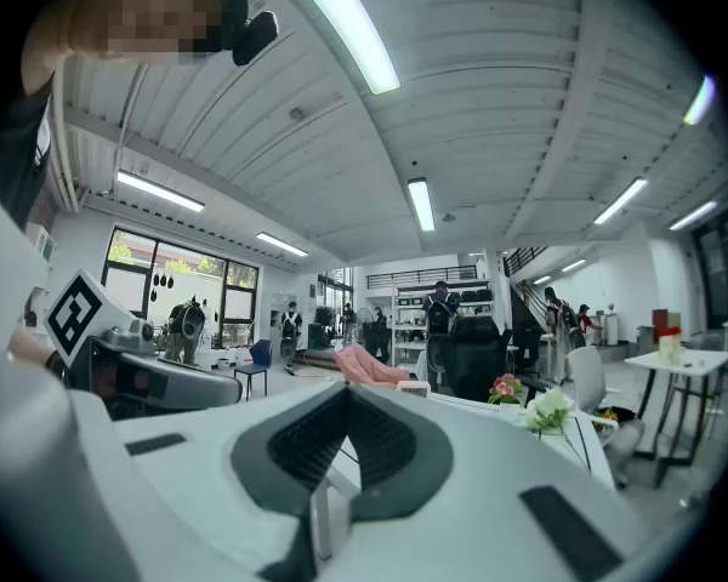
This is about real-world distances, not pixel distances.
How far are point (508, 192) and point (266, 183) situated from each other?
11.137 ft

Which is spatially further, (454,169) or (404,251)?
(404,251)

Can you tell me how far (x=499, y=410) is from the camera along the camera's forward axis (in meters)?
0.514

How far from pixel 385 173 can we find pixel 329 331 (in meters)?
3.613

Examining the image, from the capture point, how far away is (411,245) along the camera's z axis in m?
3.916

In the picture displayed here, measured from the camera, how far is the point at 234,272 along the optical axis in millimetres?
3700

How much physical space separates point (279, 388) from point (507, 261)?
6531mm

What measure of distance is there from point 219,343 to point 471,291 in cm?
530.8

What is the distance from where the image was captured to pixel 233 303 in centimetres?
363.2

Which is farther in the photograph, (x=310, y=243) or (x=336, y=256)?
(x=336, y=256)

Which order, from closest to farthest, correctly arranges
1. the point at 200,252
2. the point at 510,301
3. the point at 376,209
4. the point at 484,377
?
1. the point at 484,377
2. the point at 376,209
3. the point at 200,252
4. the point at 510,301

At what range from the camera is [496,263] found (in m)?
3.373

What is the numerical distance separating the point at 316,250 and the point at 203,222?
238.7 cm

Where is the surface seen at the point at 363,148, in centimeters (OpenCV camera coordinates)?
(1.3, -145.9, 160.9)

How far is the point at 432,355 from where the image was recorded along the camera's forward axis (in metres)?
2.057

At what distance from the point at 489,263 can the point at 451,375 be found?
10.646 ft

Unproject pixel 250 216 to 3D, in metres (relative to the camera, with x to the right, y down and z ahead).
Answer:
(-1.825, -1.231, 2.552)

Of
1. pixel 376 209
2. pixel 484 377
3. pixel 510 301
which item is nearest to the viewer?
pixel 484 377

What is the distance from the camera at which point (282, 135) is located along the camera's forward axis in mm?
1361

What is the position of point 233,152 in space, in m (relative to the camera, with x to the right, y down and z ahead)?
(-1.370, -1.514, 1.415)

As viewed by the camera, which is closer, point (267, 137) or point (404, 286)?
point (267, 137)

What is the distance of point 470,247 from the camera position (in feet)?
11.961

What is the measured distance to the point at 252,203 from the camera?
2228 millimetres
